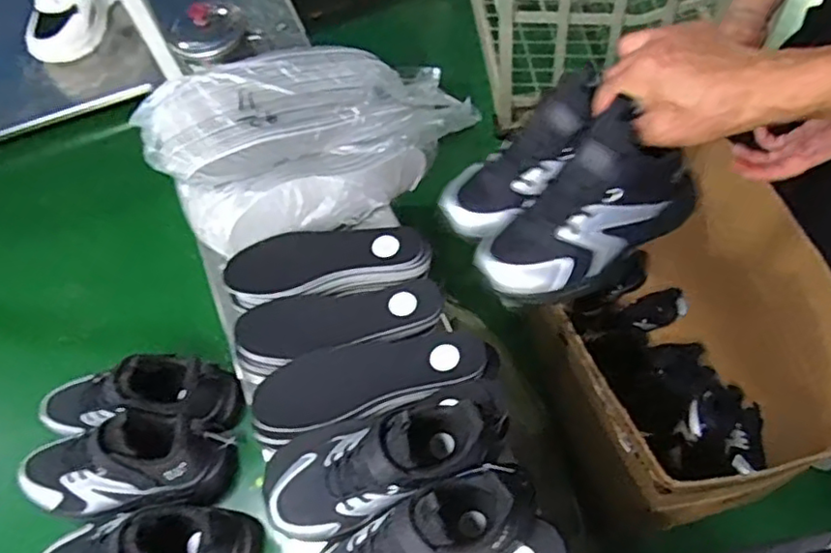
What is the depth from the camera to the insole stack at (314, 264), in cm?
71.6
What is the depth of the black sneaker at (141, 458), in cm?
64.2
